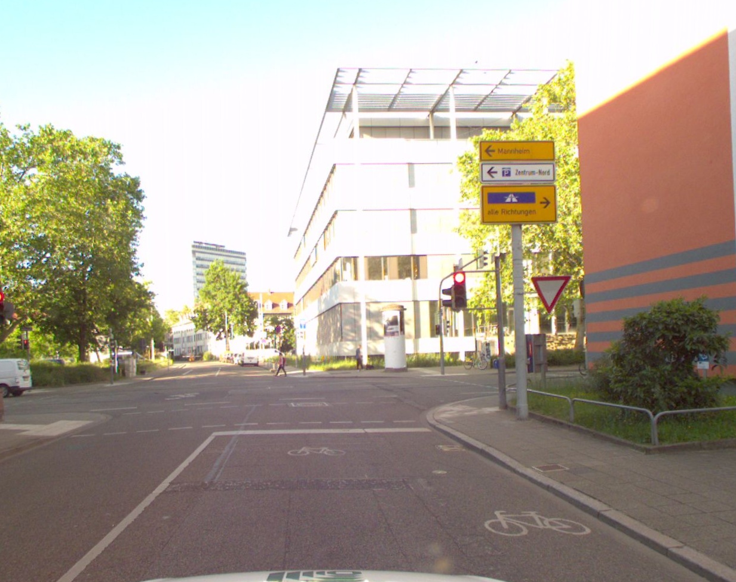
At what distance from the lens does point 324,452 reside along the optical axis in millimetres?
8691

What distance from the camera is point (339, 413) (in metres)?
14.0

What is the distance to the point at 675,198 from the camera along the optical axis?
1460 cm

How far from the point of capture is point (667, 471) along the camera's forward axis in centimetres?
679

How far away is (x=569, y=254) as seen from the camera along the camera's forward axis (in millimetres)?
36972

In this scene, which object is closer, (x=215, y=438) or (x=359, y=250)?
(x=215, y=438)

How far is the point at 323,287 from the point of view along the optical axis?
59.7 metres

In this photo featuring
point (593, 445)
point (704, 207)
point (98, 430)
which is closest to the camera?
point (593, 445)

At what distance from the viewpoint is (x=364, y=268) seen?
43.9 metres

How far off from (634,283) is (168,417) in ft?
41.1

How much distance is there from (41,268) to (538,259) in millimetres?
33844

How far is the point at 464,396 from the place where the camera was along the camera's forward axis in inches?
719

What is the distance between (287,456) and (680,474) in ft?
16.3

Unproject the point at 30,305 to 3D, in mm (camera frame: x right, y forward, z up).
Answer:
(-19133, 30869, -755)

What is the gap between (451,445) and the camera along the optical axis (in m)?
9.66

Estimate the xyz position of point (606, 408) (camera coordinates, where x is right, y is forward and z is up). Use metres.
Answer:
(4.00, 10.25, -2.01)

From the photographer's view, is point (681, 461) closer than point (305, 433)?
Yes

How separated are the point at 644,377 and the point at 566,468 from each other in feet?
9.37

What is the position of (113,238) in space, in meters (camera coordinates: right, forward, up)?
(-14.58, 31.95, 2.95)

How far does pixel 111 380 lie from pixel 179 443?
2808 cm

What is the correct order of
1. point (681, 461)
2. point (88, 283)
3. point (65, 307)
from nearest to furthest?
point (681, 461) → point (88, 283) → point (65, 307)

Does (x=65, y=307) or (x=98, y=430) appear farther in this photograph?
(x=65, y=307)

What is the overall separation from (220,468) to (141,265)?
130 ft
